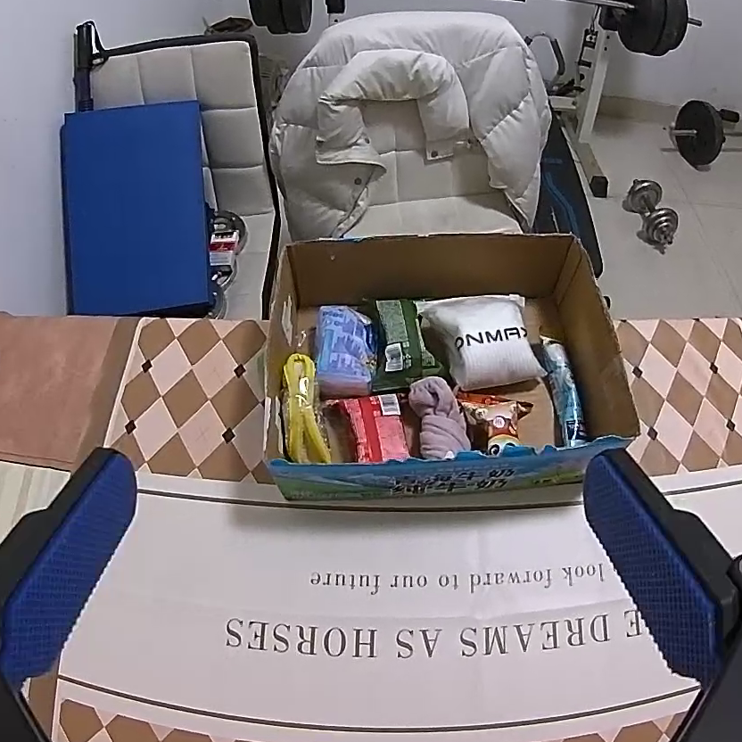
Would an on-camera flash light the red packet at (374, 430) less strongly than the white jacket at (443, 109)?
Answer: no
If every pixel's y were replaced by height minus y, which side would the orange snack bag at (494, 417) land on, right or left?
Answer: right
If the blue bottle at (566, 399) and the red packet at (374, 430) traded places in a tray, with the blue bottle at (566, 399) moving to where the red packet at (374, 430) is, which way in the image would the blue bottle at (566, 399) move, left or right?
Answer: left
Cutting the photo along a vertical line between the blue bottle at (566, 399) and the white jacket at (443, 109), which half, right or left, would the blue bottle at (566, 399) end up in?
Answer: right
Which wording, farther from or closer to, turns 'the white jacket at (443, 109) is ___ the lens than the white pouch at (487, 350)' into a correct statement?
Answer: farther from
